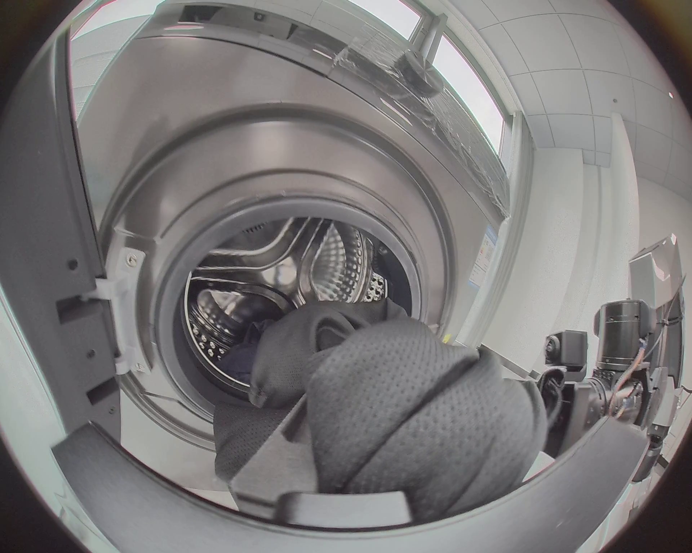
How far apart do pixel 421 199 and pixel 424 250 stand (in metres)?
0.06

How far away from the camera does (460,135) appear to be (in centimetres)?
17.5

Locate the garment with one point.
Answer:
[403,403]

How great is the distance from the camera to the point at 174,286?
4.63 inches

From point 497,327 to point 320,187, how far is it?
2489mm

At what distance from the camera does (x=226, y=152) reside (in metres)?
0.11

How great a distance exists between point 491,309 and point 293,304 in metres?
2.12

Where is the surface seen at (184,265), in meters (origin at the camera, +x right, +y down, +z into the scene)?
(-0.125, -0.007, 0.117)

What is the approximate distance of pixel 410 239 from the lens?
0.675 ft

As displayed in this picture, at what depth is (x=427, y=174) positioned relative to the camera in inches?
7.04

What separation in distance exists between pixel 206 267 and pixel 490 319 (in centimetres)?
249.0

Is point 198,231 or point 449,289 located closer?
point 198,231

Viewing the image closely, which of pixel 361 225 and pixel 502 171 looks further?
pixel 502 171

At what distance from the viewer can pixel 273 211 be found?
13.5 cm

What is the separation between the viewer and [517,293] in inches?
63.54

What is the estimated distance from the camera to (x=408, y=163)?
0.553 feet

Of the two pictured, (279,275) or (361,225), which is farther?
(279,275)

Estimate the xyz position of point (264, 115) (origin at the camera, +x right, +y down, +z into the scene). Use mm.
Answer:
(-61, -121, 108)
